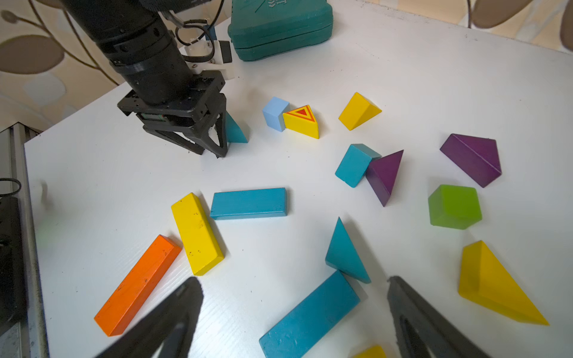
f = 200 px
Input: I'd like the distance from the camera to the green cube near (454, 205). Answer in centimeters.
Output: 18.6 centimeters from the camera.
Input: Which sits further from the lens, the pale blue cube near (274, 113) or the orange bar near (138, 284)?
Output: The pale blue cube is further.
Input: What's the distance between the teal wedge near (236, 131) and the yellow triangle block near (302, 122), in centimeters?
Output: I'd say 9.6 centimeters.
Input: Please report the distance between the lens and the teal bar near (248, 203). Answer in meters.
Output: Looks like 0.237 meters.
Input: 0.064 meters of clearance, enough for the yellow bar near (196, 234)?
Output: Yes
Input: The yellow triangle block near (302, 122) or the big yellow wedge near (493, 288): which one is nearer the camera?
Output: The big yellow wedge is closer.
